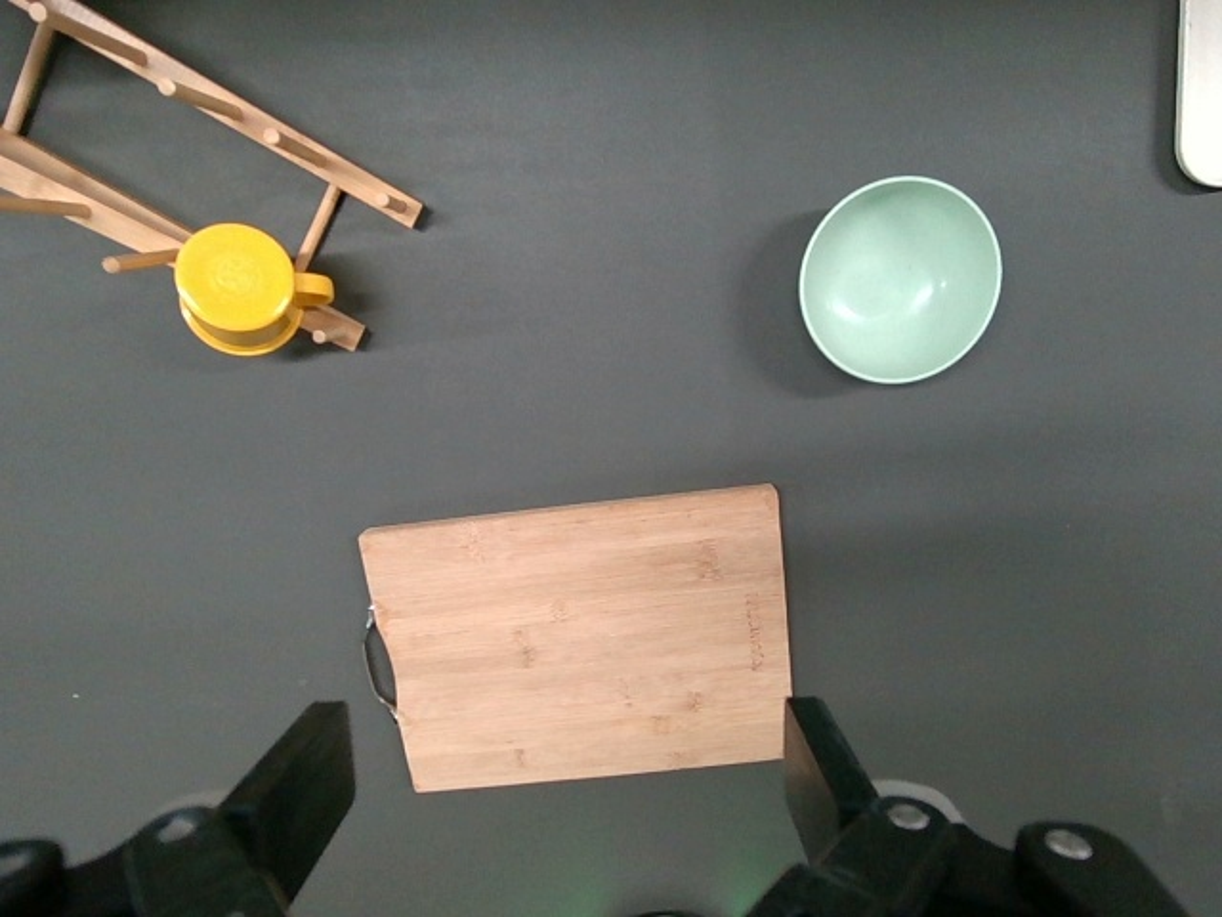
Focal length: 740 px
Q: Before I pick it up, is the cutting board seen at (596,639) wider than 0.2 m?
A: yes
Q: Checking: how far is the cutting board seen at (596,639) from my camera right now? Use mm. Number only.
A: 599
